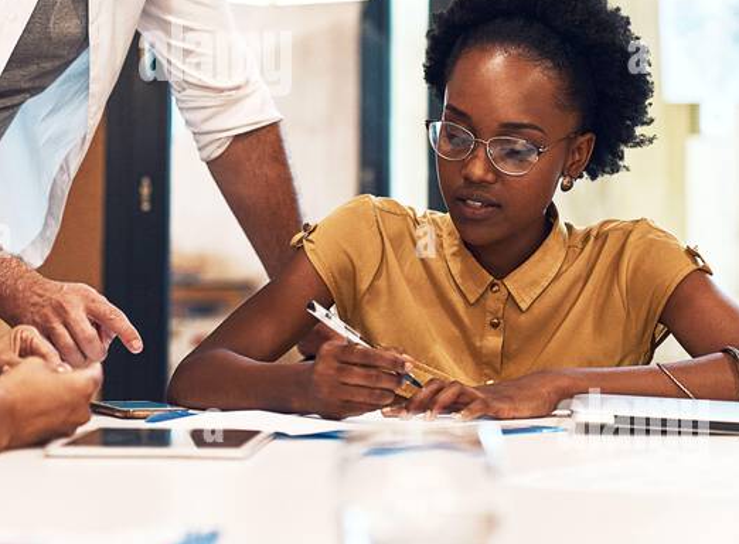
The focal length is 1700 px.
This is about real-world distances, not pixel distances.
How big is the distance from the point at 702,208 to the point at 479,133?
1.96 metres

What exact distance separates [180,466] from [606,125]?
131 cm

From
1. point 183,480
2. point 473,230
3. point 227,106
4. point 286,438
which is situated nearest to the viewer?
point 183,480

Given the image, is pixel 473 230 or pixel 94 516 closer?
pixel 94 516

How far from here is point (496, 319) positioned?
7.98 feet

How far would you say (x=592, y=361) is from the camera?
2.41m

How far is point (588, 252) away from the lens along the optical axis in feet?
8.15

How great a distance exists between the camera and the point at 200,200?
409 cm

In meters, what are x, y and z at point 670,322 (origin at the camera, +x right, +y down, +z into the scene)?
(0.42, 0.07, 2.44)

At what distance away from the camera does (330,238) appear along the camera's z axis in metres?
2.48

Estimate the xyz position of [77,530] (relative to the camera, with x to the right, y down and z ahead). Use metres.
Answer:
(-0.21, 0.18, 1.21)

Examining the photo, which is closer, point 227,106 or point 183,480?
point 183,480

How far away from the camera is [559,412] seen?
2104 mm

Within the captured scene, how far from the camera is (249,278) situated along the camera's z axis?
4.15 meters

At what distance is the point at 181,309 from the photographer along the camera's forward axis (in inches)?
162

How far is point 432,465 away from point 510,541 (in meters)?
0.21

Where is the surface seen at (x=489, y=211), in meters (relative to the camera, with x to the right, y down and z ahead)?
(0.16, -0.08, 2.38)

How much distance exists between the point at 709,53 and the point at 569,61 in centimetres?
174

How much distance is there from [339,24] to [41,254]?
1.35 m

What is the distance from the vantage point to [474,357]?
7.97 feet

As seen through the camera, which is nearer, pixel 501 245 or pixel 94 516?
pixel 94 516

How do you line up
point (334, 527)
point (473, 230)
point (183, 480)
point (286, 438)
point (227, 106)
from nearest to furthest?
point (334, 527) < point (183, 480) < point (286, 438) < point (473, 230) < point (227, 106)

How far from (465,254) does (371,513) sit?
1.47m
